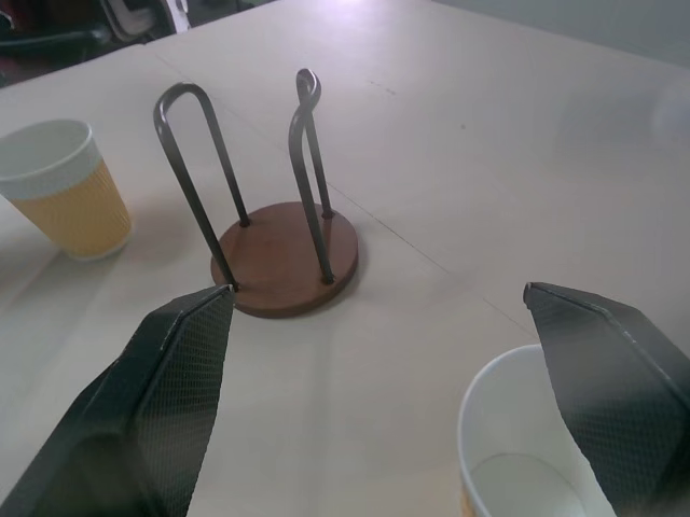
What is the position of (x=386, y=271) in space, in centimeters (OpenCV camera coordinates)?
(3.1, 0.8, 28.7)

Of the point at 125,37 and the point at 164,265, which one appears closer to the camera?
the point at 164,265

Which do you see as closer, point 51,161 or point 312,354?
point 312,354

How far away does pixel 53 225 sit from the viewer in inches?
11.45

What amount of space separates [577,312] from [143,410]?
0.252 ft

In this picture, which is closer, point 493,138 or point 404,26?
point 493,138

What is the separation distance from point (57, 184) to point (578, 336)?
30.3cm

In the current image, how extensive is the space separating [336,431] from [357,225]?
0.500 feet

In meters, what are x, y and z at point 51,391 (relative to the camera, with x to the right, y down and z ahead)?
(-0.170, 0.077, 0.250)

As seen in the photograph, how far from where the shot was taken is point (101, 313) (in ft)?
0.942

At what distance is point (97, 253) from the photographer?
0.318 metres

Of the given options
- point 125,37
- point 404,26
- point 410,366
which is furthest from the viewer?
point 125,37

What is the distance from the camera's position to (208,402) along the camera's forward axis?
0.272 feet

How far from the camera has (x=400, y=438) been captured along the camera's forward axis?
213 millimetres

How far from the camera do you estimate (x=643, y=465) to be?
2.55 inches

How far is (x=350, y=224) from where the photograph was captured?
312 millimetres

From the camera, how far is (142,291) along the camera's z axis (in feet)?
0.975

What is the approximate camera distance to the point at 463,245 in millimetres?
297

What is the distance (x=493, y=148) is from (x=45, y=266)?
0.374 m

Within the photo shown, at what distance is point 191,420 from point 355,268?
8.56 inches

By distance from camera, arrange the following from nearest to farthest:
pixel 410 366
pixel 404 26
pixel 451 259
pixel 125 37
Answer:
pixel 410 366 < pixel 451 259 < pixel 404 26 < pixel 125 37

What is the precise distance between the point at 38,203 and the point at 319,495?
0.249 m

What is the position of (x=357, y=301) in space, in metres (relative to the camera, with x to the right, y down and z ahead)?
(0.011, 0.026, 0.273)
